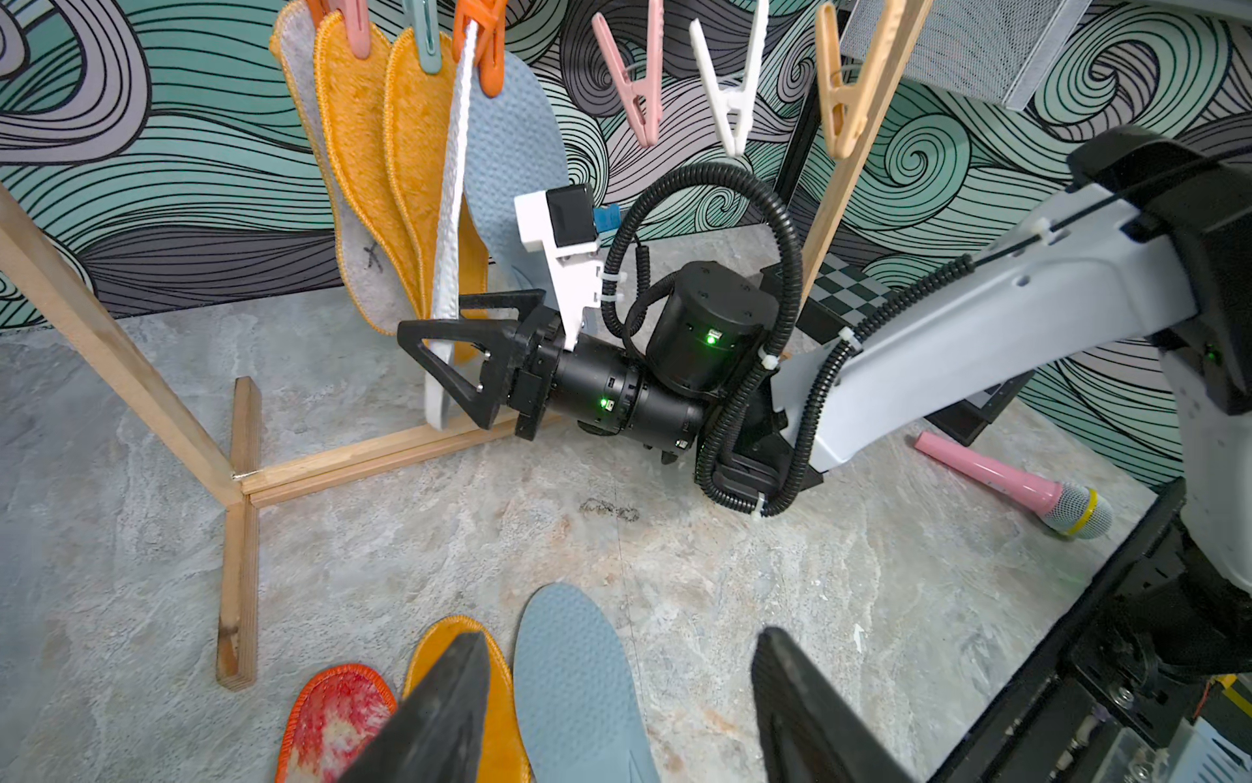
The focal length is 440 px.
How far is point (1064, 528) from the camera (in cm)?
45.7
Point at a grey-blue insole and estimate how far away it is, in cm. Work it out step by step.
Pixel: (584, 738)
Endpoints: (515, 707), (630, 676)
Span in the image = sqrt((630 - 515)**2 + (707 - 676)**2) = 119 px
Actual span ~ 8.2 cm
Distance from the camera = focal length * actual span / span in the image = 440 * 8.2 / 119 = 30.3 cm
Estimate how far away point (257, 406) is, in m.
0.426
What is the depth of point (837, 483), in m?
0.476
